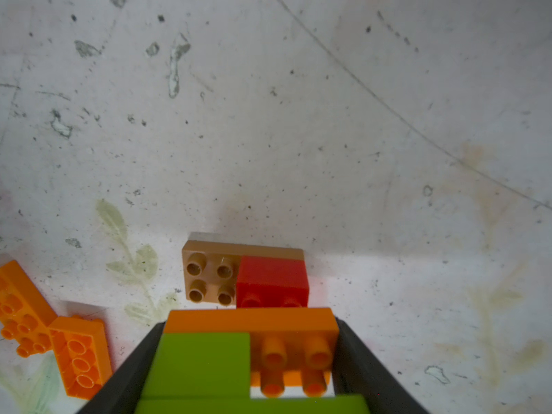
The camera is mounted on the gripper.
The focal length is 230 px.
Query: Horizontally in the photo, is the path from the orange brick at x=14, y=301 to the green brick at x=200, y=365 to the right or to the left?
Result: Right.
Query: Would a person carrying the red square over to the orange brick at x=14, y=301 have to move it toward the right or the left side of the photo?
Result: Left.
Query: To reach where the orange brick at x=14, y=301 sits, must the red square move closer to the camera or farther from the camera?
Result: Farther.
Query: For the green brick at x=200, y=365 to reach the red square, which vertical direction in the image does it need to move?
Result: Up.
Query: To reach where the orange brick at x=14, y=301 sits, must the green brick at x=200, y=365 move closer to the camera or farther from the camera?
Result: Farther.
